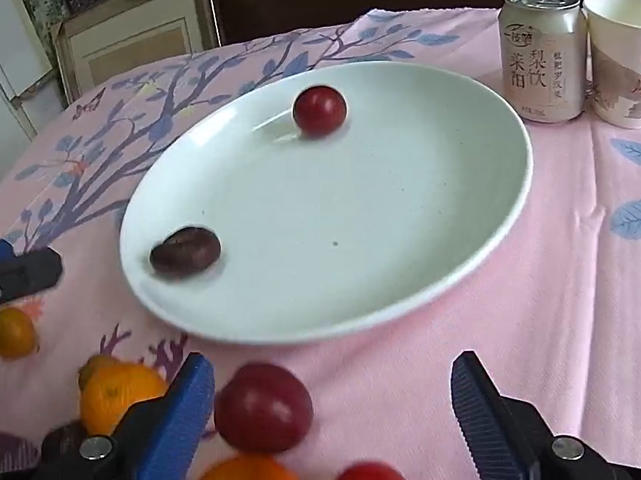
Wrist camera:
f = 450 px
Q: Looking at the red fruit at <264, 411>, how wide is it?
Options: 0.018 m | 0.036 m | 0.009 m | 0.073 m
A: 0.036 m
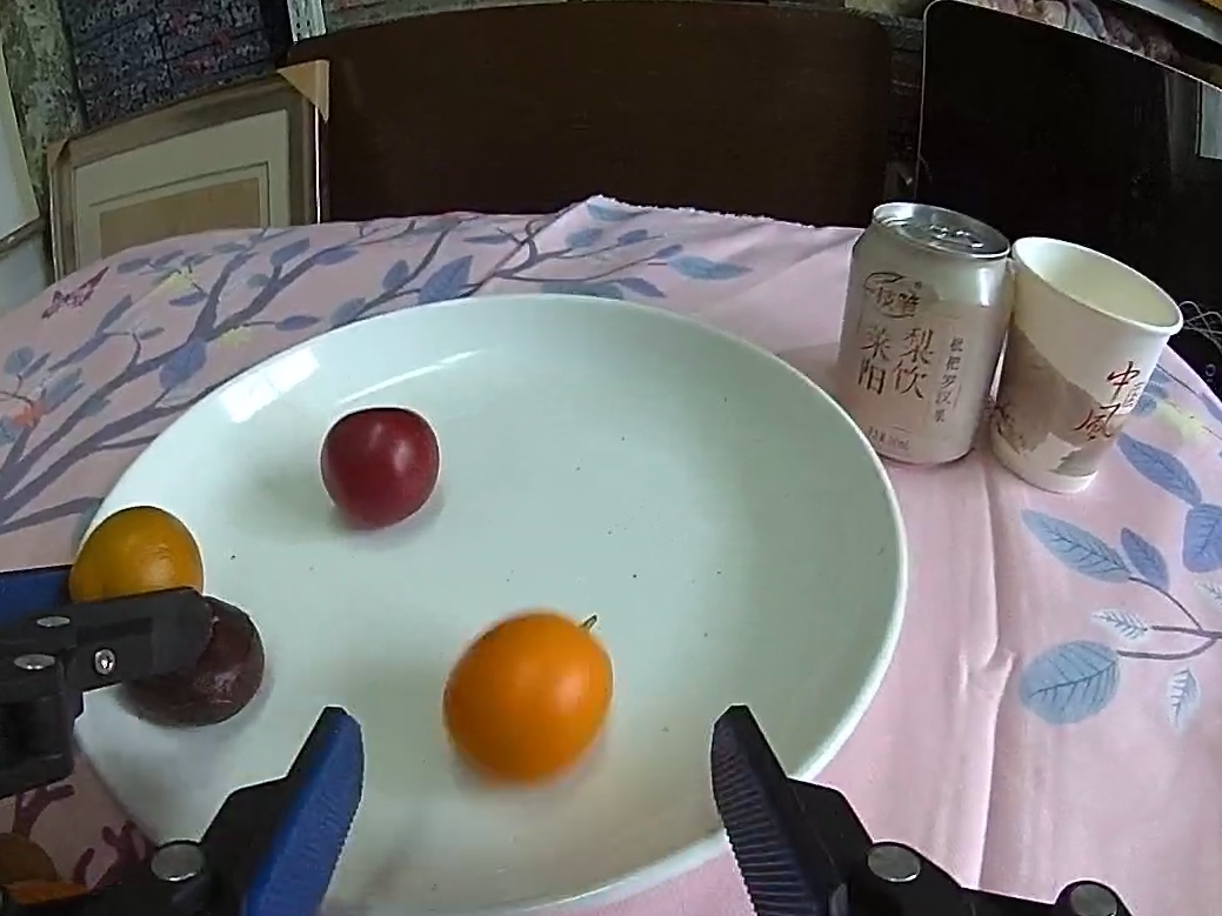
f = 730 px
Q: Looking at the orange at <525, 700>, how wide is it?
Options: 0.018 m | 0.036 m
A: 0.036 m
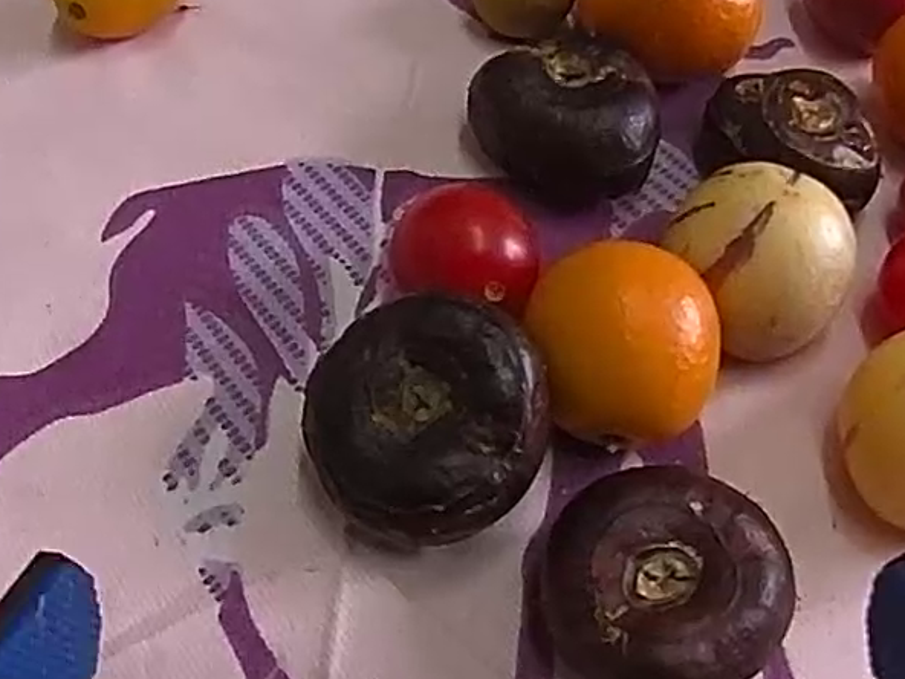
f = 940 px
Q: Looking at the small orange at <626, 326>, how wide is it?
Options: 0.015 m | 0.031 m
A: 0.031 m
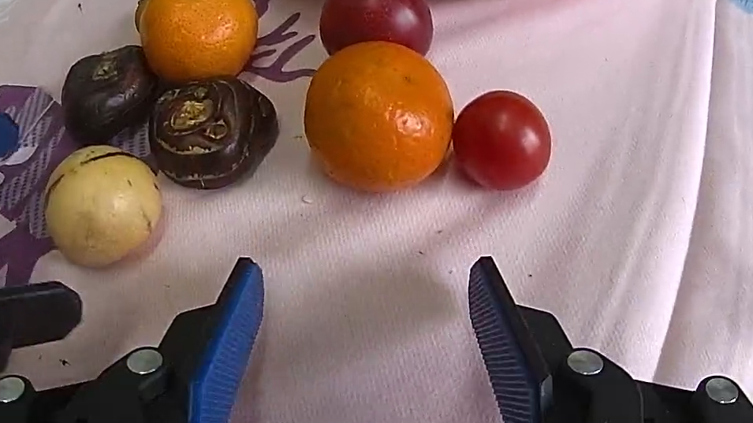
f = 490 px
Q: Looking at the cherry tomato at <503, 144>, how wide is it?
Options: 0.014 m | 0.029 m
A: 0.029 m
